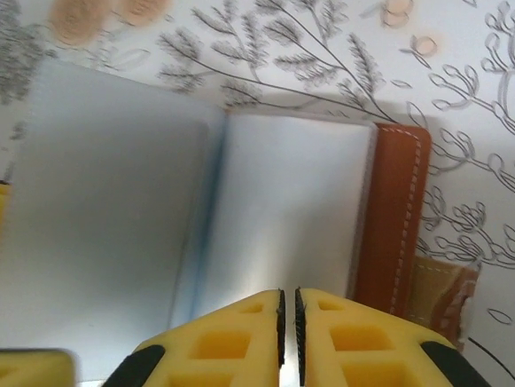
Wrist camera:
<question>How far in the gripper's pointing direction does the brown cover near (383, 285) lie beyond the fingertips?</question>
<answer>1.5 cm</answer>
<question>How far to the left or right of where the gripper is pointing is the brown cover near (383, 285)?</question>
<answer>right 3.0 cm</answer>
